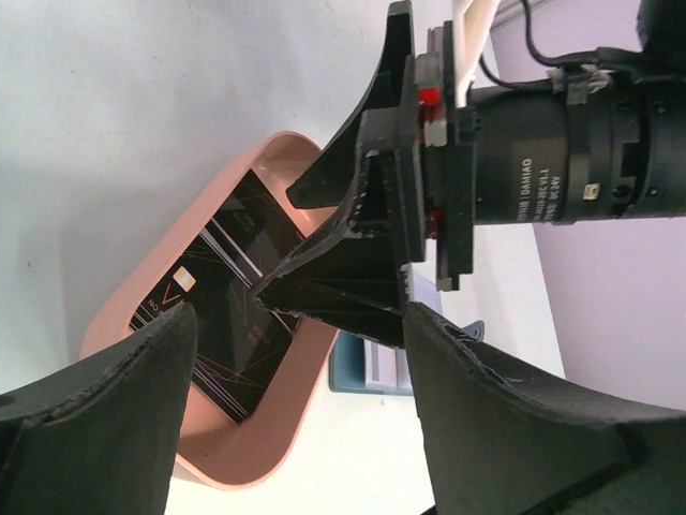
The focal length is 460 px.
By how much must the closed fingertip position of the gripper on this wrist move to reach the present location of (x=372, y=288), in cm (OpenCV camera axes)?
(2.6, -0.6, 3.9)

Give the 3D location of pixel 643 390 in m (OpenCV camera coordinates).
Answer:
(0.457, 0.202, 0.737)

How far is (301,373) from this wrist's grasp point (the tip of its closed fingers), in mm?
104

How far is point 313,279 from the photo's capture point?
195mm

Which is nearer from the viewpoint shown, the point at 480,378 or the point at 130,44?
the point at 480,378

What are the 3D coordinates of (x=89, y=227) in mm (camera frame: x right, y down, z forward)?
(-116, -14, 201)

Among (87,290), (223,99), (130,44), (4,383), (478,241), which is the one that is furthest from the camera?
(478,241)

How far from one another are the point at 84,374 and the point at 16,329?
0.376ft

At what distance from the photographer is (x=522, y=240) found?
2.352 feet

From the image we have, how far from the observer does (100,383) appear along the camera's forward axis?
0.266 feet

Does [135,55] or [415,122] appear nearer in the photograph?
[415,122]

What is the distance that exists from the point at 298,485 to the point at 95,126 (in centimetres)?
22.4

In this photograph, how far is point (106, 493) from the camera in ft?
0.258

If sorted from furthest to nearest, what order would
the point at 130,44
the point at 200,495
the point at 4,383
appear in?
the point at 130,44 → the point at 200,495 → the point at 4,383

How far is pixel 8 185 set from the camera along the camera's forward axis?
6.97 inches

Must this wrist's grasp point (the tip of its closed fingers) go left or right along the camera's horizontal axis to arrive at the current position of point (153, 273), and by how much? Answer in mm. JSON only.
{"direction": "left", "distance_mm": 61}

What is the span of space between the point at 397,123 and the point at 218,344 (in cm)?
14.7

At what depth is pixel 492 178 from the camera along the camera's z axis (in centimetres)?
17.6

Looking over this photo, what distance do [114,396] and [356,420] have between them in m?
0.258

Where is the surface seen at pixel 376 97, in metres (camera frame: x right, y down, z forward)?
(0.016, -0.078, 0.226)

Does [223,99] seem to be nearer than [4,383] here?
No

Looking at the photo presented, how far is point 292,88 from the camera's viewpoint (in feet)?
1.132

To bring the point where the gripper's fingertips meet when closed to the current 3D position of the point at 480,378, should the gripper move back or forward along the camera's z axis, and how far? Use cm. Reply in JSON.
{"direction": "back", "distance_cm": 5.9}

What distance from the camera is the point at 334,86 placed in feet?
1.288

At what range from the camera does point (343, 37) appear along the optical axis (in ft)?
1.386

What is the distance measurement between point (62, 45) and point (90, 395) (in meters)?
0.205

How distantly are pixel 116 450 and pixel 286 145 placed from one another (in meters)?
0.214
